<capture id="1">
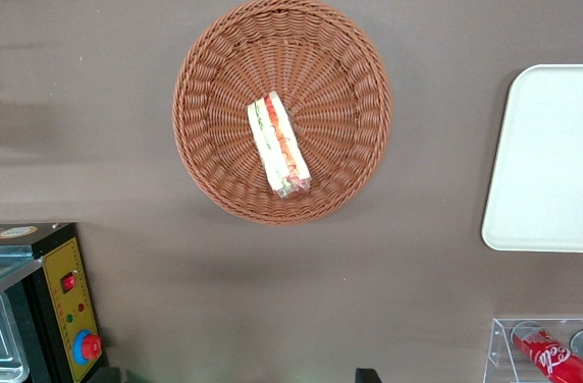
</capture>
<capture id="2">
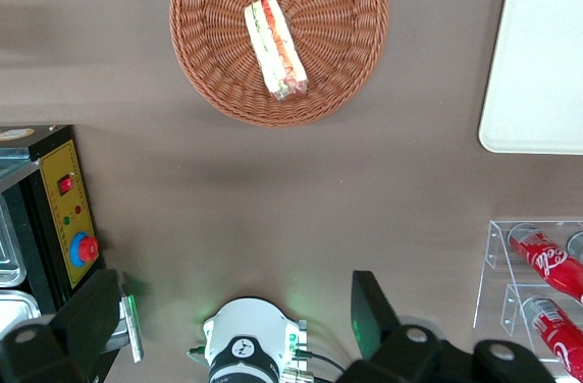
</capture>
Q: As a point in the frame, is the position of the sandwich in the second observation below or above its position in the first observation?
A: above
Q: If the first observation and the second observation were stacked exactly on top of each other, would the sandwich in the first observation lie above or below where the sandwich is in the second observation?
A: below
